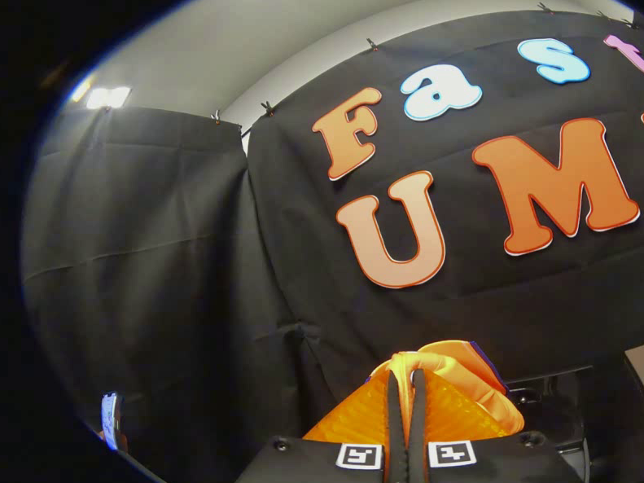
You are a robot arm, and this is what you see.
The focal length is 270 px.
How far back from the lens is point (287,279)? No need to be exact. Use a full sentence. Looking through the camera, point (287,279) is about 94 cm away.
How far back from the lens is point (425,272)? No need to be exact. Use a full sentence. Looking through the camera, point (425,272) is about 68 cm away.
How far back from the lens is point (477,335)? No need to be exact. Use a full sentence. Looking through the camera, point (477,335) is about 59 cm away.
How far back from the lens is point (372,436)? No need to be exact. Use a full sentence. Looking through the camera, point (372,436) is about 7 cm away.
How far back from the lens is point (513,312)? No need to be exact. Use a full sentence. Looking through the camera, point (513,312) is about 52 cm away.
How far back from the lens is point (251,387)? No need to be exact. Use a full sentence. Looking through the camera, point (251,387) is about 70 cm away.
